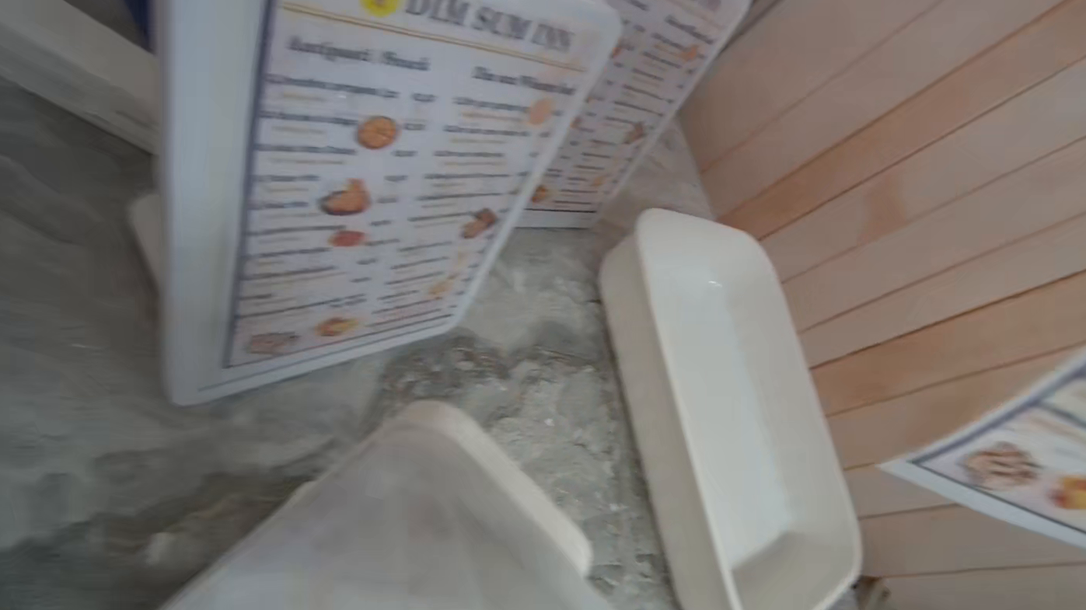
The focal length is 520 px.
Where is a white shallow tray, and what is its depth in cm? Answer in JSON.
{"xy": [755, 516], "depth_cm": 54.1}
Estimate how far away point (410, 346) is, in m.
0.344
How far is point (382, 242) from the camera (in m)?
0.244
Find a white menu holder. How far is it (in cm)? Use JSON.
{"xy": [382, 75], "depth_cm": 17.7}
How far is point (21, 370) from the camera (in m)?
0.222
